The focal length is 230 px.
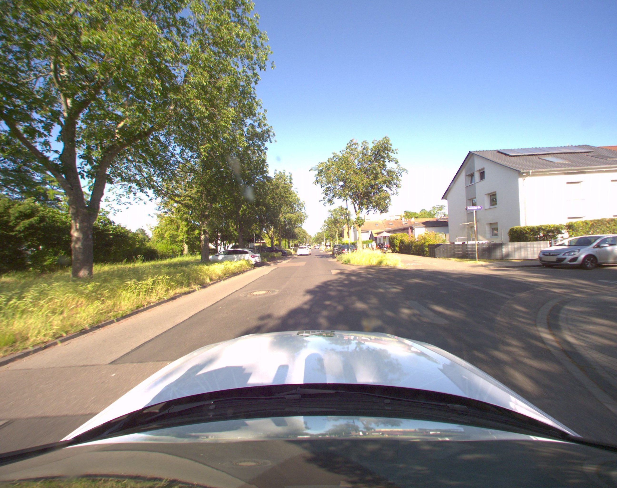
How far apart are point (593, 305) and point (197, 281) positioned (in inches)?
473

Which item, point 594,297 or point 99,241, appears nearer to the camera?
point 594,297

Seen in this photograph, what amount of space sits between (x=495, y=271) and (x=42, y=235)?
84.1 ft

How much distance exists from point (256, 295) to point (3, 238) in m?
16.3

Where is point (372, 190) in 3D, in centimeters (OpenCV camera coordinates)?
(435, -377, 1681)

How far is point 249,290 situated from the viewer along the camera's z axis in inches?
318

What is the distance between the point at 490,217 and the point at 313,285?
70.4 ft

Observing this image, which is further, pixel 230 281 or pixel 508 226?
pixel 508 226

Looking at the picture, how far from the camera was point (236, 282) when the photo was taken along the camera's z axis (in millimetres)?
10233

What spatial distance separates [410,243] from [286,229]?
125ft

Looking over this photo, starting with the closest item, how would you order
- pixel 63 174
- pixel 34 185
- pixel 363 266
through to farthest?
1. pixel 63 174
2. pixel 363 266
3. pixel 34 185

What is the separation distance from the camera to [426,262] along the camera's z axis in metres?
14.9

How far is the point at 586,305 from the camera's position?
5.12 m

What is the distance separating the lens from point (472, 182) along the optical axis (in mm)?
24460

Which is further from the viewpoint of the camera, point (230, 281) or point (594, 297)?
point (230, 281)

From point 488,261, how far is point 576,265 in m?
3.89

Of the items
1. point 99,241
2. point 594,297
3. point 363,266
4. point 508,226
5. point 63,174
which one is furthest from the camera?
point 508,226

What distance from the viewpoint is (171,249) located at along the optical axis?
2779 cm

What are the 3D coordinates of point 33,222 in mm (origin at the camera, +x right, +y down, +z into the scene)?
(-16088, -1155, 13282)

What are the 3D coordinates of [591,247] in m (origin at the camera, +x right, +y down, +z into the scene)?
(11.86, 0.20, 9.81)

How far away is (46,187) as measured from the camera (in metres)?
21.7

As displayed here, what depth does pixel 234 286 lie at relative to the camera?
366 inches

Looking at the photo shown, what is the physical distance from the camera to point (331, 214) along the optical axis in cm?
4060
